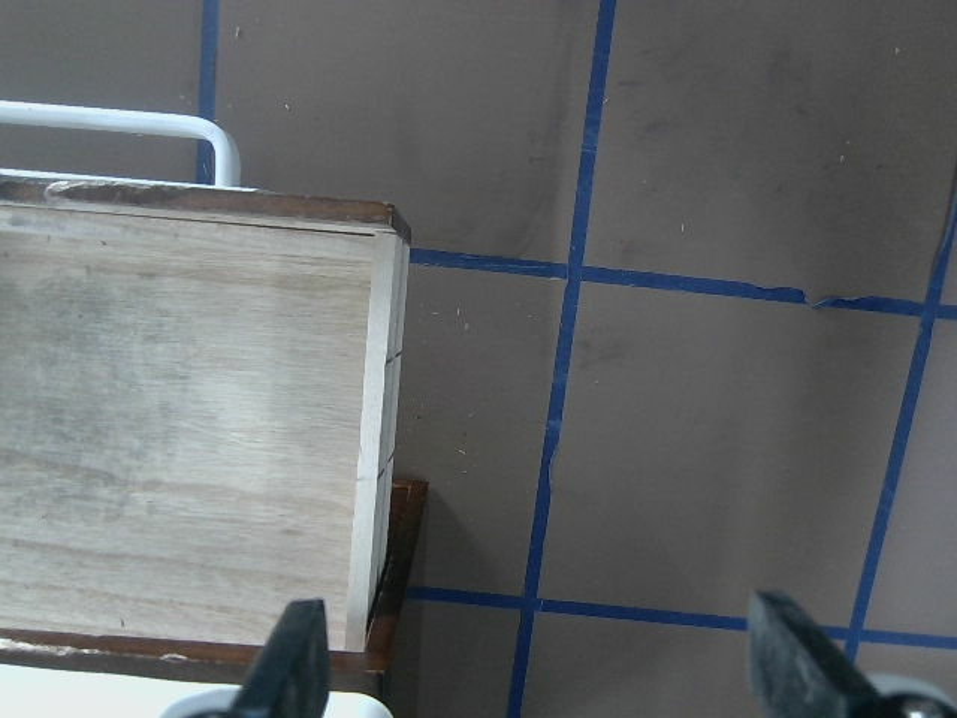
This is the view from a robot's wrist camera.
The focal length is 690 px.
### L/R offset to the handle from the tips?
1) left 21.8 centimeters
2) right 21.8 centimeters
1

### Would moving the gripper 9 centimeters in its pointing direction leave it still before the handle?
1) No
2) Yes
2

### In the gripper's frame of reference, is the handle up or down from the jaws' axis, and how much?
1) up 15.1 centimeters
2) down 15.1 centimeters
1

